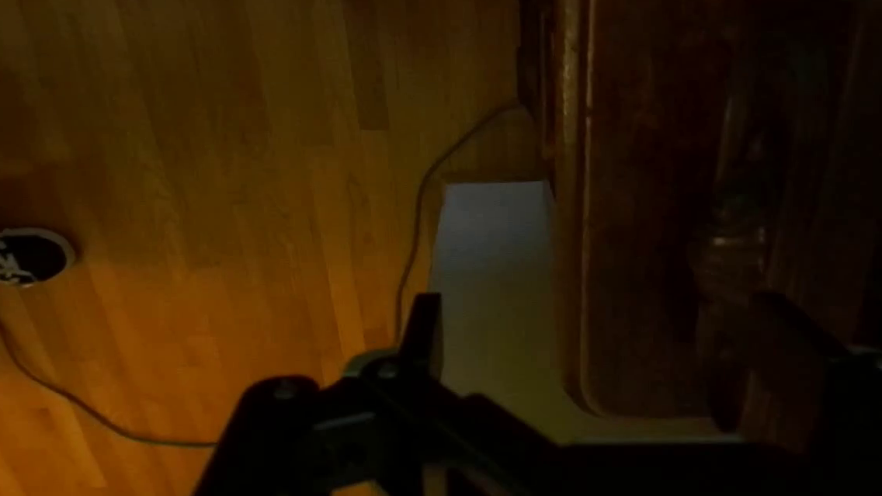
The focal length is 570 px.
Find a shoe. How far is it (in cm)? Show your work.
Pixel: (33, 254)
Edges: (32, 227), (32, 283)
Span in pixels = 283 - 227 = 56 px
True span ≈ 12.0 cm
Distance from the camera = focal length * true span / span in pixels = 570 * 12.0 / 56 = 122.1 cm
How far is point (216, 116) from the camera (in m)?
1.078
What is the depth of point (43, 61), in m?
1.032
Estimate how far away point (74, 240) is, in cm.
119.3
